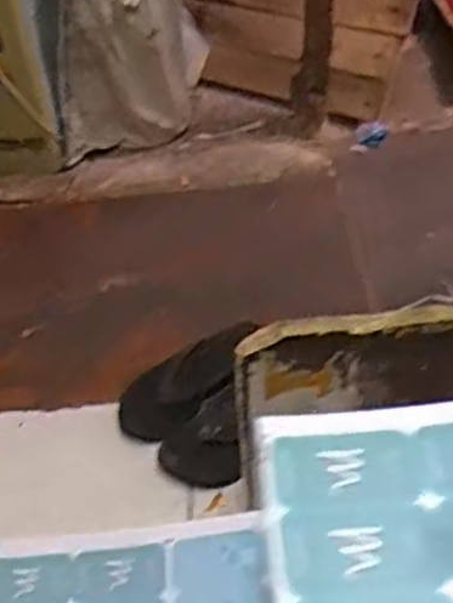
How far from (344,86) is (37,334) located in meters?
0.813

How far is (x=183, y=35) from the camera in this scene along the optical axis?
65.14 inches

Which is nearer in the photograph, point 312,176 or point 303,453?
point 303,453

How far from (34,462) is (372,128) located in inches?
38.39

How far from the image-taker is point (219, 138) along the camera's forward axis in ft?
5.687

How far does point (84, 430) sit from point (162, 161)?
711mm

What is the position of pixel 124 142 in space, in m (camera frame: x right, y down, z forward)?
(-0.219, -0.342, 1.682)

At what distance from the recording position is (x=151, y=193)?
156.8cm

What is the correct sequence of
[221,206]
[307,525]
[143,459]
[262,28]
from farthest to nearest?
[262,28]
[221,206]
[143,459]
[307,525]

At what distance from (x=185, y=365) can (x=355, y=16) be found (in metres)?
0.835

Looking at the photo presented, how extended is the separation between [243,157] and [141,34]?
1.077 feet

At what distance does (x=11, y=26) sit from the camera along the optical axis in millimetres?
1447

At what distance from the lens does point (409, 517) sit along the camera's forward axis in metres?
0.495

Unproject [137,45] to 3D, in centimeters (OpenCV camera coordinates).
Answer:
(-17.3, -49.9, 150.7)

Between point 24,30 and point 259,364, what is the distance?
1035 millimetres

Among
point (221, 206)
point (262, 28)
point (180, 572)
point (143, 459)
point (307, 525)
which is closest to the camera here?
point (307, 525)

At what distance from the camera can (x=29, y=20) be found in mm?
1470

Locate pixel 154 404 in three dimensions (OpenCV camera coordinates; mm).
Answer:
(-103, 147, 1161)

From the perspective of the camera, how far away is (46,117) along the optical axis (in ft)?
5.218

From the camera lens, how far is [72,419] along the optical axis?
3.928ft

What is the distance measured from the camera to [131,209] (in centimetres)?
152.6

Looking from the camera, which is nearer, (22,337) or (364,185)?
(22,337)

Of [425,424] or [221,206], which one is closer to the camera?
[425,424]
